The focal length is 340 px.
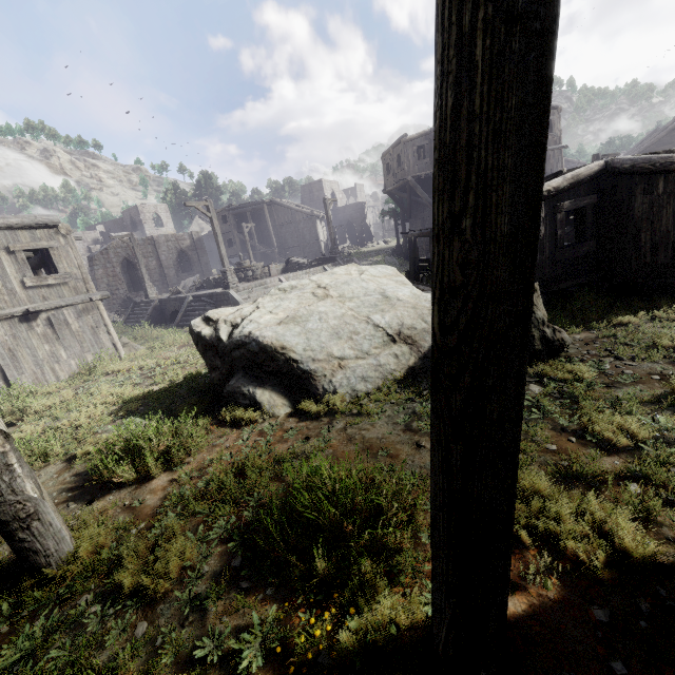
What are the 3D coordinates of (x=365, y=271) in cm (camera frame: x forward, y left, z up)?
(945, -78, 185)

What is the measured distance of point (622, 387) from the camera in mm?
5133

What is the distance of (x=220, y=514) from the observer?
4043mm

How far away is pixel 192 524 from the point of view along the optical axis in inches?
160

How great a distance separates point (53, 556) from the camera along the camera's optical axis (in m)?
3.54

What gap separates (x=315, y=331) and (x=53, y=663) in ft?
17.8

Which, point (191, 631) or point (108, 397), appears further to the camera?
point (108, 397)

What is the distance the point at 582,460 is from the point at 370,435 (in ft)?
8.66

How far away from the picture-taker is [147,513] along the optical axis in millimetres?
4414

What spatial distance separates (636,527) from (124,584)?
4.71 m

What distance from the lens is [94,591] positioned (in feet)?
11.2

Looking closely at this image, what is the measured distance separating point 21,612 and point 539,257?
37.9ft

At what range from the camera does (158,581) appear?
10.8 feet

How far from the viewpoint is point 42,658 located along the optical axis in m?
2.87

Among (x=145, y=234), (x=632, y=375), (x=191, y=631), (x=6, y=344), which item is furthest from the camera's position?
(x=145, y=234)

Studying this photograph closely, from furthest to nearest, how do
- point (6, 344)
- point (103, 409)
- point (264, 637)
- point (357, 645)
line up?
point (6, 344)
point (103, 409)
point (264, 637)
point (357, 645)

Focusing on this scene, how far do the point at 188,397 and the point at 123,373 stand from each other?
199 inches

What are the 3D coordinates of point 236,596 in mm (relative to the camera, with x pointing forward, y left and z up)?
(2939, 877, -2255)

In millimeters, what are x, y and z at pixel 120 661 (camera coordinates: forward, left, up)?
(2535, 1628, -2436)

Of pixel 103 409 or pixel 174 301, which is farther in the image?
pixel 174 301

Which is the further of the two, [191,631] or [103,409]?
[103,409]

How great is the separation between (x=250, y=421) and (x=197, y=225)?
2551 inches

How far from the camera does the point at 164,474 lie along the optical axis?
522 centimetres
